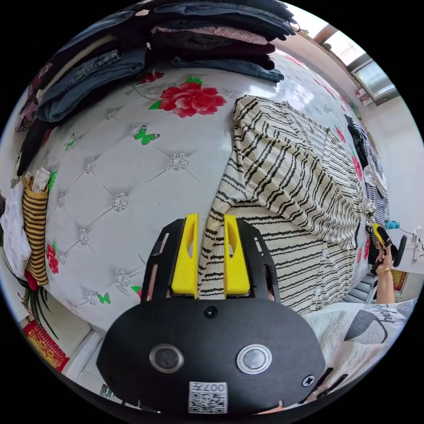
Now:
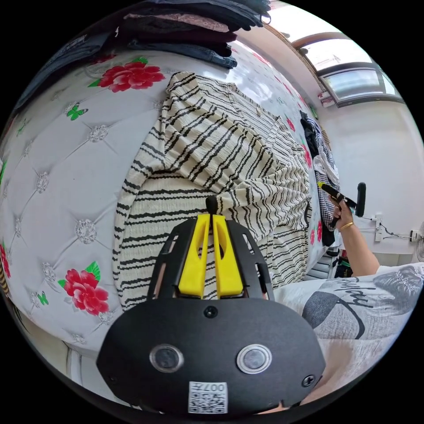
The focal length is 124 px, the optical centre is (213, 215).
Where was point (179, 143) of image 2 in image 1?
[257, 176]
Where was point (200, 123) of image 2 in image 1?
[270, 152]
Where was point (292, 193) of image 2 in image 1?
[345, 211]
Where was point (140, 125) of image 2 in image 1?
[217, 155]
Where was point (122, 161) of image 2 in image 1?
[206, 190]
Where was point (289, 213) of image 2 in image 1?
[342, 233]
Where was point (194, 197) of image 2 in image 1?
[267, 223]
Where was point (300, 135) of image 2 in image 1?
[349, 145]
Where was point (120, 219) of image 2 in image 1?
[209, 242]
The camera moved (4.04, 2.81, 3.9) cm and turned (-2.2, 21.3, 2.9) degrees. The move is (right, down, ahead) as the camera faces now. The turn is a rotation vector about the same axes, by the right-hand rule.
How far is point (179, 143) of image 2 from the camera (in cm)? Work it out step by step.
Same point in image 1: (257, 176)
Lens distortion: too large to triangulate
Depth ≈ 15.2 cm
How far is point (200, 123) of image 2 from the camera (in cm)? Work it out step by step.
Same point in image 1: (270, 152)
Lens distortion: too large to triangulate
Depth ≈ 16.9 cm
